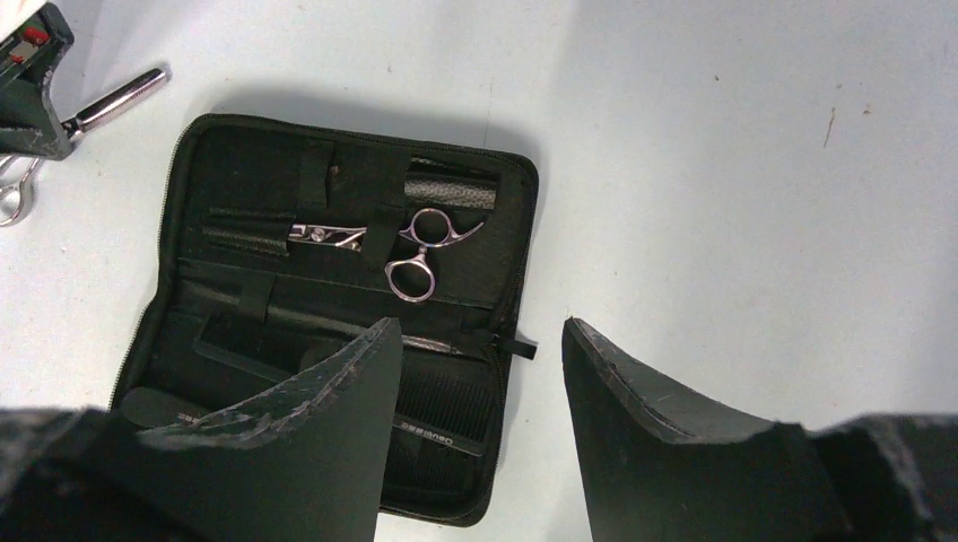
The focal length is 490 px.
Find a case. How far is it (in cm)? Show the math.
Pixel: (264, 302)
Edges: (160, 259), (533, 354)
Size in the image = sqrt((533 - 160)^2 + (354 - 259)^2) = 385 px
Actual size: about 23.2 cm
Distance = focal length * actual size / size in the image = 490 * 23.2 / 385 = 29.5 cm
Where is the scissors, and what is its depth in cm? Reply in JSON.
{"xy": [343, 237], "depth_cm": 28.5}
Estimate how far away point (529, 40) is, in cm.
30.0
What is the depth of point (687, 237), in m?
0.289
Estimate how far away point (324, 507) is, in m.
0.077
